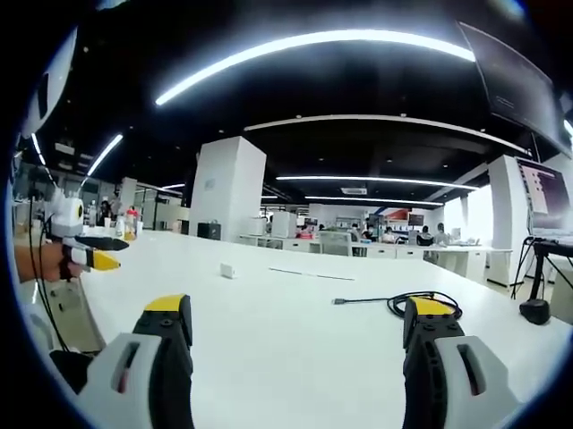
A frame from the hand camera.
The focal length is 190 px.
Along the optical axis, the surface at (335,164) is offset behind the surface at (421,326) by 445.5 cm.
The surface at (150,321) lies at roughly 6.3 cm from the camera.
Comparing how far the surface at (310,359) and the surface at (442,250) are from the camera, the nearer is the surface at (310,359).
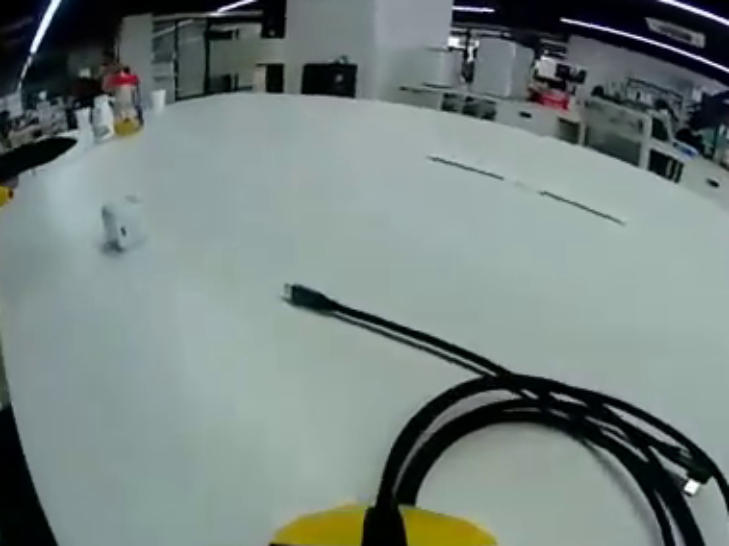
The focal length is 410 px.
Along the optical axis, the surface at (543,100) is offset behind the surface at (376,493) by 252.1 cm.
The surface at (154,99) lies at roughly 146.0 cm from the camera.
Comparing how far the surface at (710,279) and the surface at (708,421) are from the camera, the nearer is the surface at (708,421).
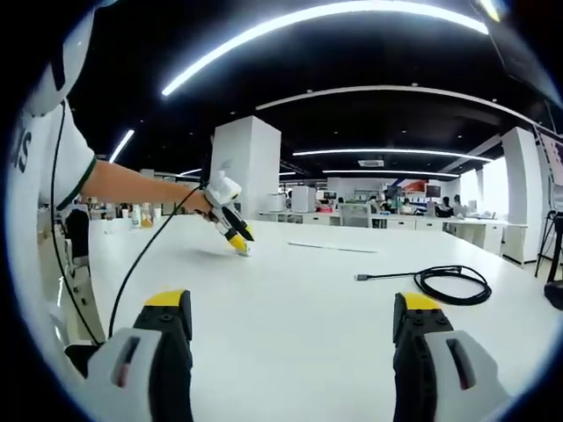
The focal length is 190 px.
Along the optical axis, the surface at (409,128) is offset behind the surface at (267,320) by 299.9 cm.
The surface at (230,141) lies at roughly 333.8 cm from the camera.
Comparing how far the surface at (322,348) and the surface at (196,355) are from the camera, the nearer is the surface at (196,355).
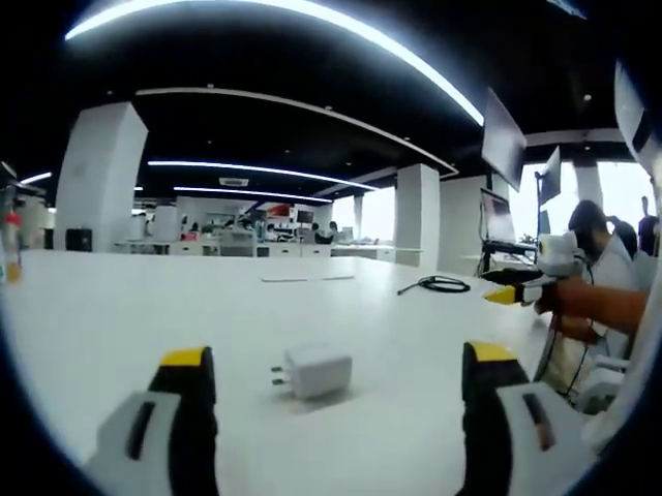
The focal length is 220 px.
Along the optical axis, the surface at (339,197) is offset behind the surface at (330,378) by 612.3 cm.
The surface at (329,382) lies at roughly 14.4 cm from the camera.
Comparing how far the surface at (345,202) and the surface at (320,296) are from the camera, the nearer is the surface at (320,296).
